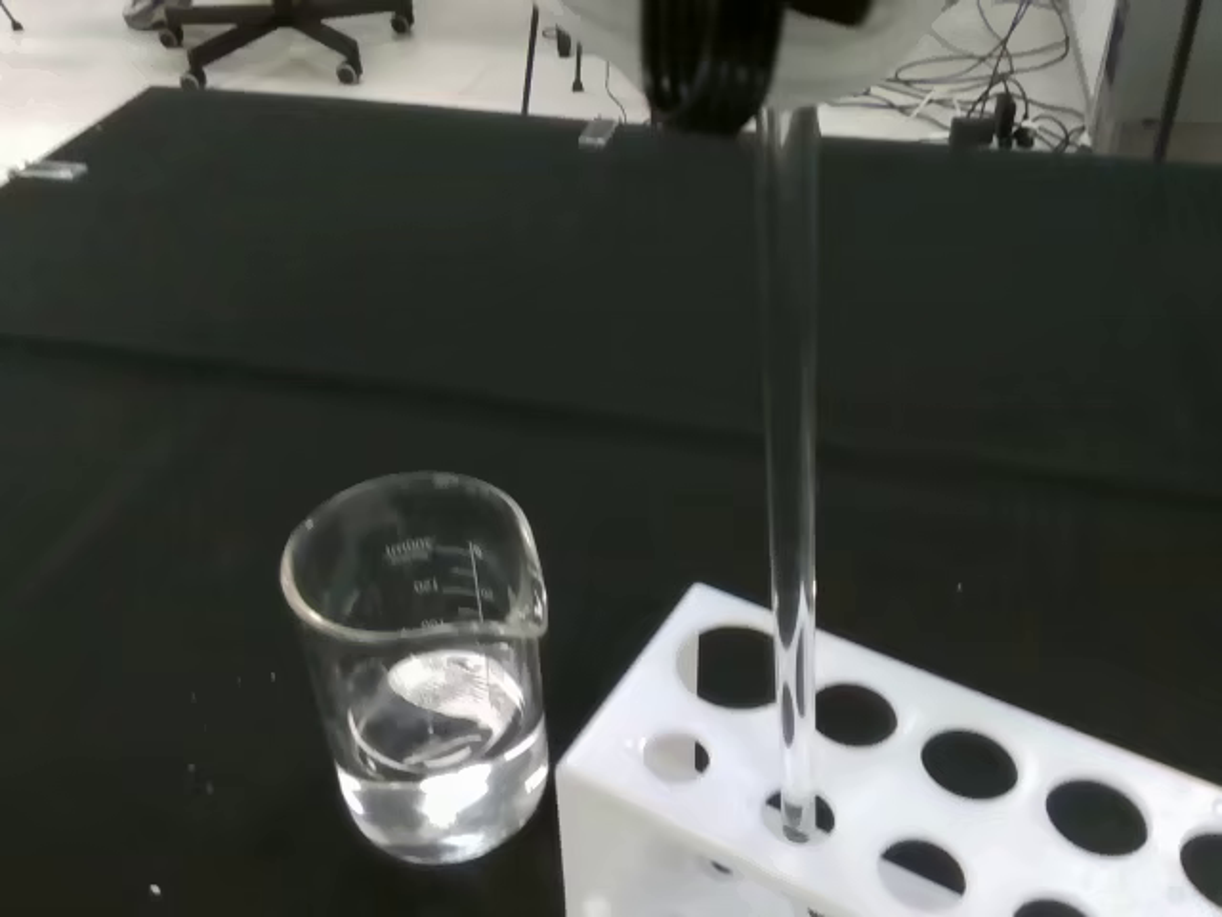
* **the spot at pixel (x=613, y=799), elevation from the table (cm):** 9
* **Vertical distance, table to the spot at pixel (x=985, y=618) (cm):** 0
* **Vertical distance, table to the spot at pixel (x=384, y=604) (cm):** 6
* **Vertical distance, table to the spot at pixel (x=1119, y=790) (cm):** 9
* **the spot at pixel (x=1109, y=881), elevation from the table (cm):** 9
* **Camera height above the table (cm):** 31
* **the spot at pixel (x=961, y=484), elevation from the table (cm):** 0
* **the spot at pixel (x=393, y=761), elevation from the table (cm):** 4
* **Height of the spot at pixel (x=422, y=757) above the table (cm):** 4
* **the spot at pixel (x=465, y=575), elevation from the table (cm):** 6
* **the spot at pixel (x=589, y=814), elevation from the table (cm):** 8
